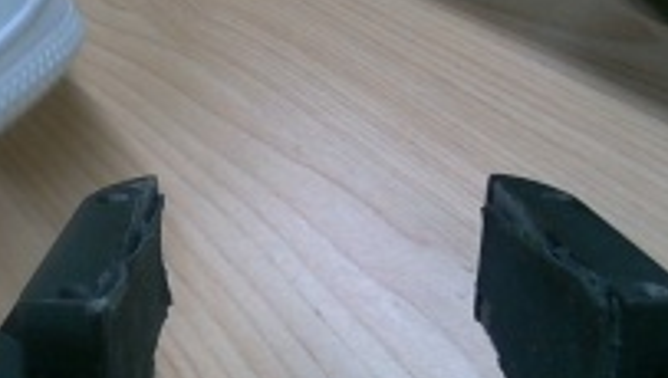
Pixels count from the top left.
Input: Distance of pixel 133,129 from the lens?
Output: Estimated at 0.239 meters.
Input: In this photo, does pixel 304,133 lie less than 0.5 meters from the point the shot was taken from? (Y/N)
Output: Y
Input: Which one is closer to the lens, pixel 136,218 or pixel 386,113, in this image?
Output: Pixel 136,218 is closer to the camera.
